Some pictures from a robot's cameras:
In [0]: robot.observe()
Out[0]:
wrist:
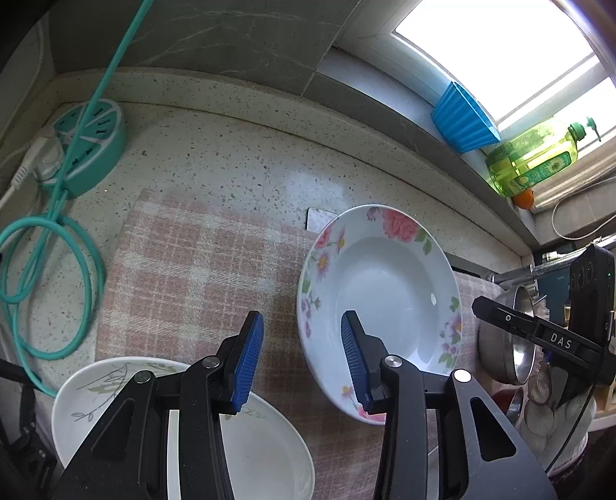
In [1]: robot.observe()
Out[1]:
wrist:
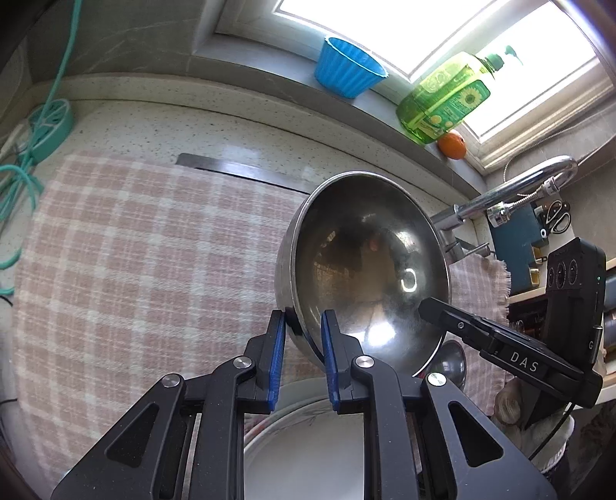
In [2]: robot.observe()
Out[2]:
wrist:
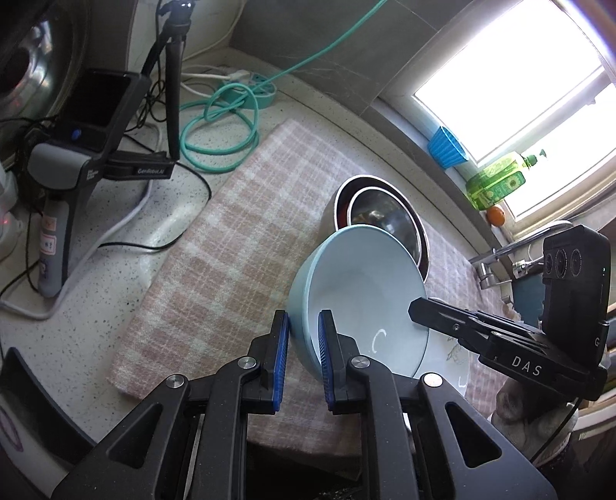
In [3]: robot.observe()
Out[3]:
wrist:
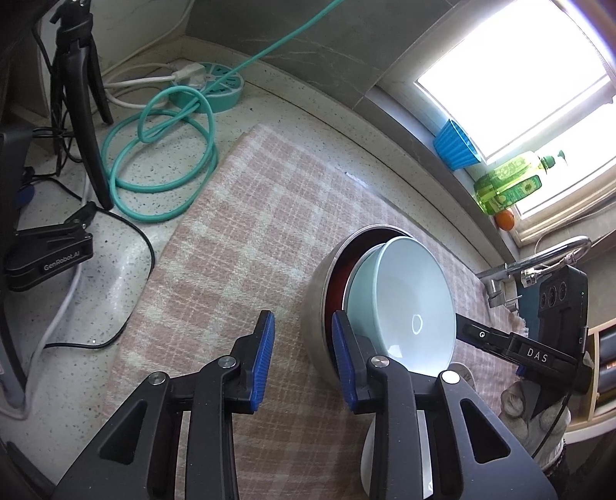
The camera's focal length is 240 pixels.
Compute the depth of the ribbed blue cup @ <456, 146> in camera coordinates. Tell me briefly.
35.3 centimeters.

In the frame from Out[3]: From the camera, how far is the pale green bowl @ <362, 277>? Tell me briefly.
13.8 centimeters.

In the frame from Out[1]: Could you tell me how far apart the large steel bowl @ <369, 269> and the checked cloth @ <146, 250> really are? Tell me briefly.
~19.1 centimeters

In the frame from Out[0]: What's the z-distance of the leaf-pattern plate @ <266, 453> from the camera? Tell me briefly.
The depth is 12.2 centimeters.

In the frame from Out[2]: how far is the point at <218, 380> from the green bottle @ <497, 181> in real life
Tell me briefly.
roughly 68.7 centimeters

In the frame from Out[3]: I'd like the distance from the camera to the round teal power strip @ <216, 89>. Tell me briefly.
That's 25.1 centimeters.

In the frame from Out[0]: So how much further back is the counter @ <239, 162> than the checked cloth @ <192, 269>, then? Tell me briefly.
Roughly 7.4 centimeters.

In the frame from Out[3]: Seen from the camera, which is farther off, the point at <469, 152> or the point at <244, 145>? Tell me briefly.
The point at <469, 152>.

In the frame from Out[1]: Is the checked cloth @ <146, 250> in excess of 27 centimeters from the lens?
no

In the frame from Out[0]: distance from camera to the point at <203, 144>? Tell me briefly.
Approximately 20.7 centimeters.

